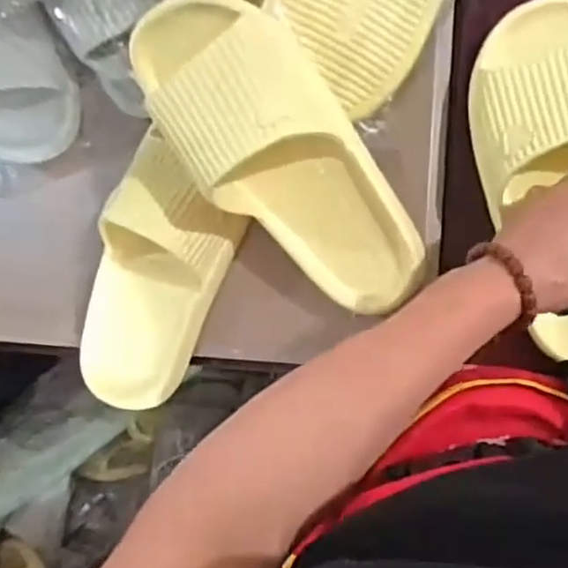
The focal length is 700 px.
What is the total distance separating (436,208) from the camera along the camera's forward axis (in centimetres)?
51.8

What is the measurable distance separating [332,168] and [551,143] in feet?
0.517

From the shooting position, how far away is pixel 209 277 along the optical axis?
0.547 metres

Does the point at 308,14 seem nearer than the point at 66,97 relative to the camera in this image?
Yes

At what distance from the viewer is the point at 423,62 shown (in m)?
0.509

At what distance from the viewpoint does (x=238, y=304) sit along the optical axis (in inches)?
22.09

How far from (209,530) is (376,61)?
0.344 meters

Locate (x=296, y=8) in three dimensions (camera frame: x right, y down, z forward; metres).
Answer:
(0.011, -0.184, 0.480)

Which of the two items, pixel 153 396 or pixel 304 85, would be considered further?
pixel 153 396

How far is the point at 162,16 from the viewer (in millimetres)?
470

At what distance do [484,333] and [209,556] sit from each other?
180 millimetres

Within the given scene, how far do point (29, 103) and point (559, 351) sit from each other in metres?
0.436

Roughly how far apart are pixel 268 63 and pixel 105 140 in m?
0.200

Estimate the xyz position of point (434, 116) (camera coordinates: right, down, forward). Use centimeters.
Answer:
(11.3, -12.4, 51.7)

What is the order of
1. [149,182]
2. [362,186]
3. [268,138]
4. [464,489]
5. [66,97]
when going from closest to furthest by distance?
[464,489], [268,138], [362,186], [149,182], [66,97]

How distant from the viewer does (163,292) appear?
0.542m

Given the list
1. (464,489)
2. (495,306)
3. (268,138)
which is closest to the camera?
(464,489)

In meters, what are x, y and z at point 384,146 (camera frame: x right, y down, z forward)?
(0.076, -0.101, 0.516)

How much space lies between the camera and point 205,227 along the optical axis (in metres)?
0.535

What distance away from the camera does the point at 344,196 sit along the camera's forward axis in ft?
1.677

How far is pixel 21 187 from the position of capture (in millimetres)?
626

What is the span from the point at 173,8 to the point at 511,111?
22.9 centimetres

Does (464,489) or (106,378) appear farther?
(106,378)
